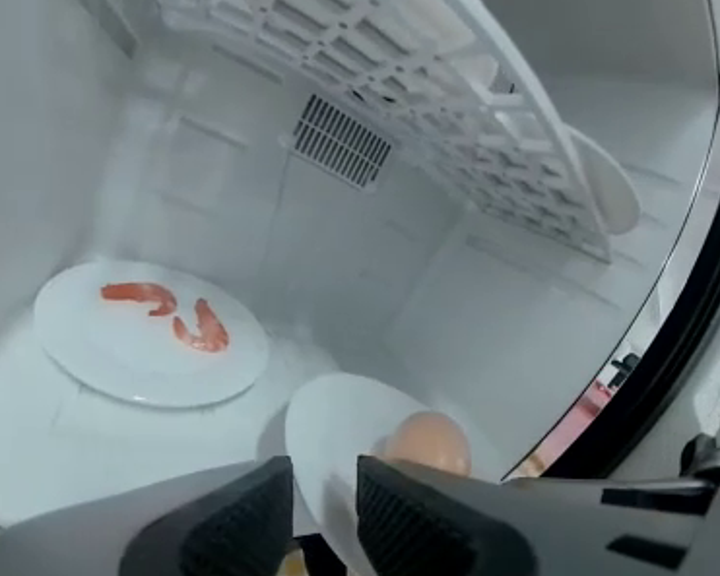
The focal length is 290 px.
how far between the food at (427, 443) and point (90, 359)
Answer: 7.0 inches
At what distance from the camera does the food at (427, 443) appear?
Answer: 5.3 inches
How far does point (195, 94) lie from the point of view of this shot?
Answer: 6.9 inches
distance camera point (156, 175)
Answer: 7.3 inches
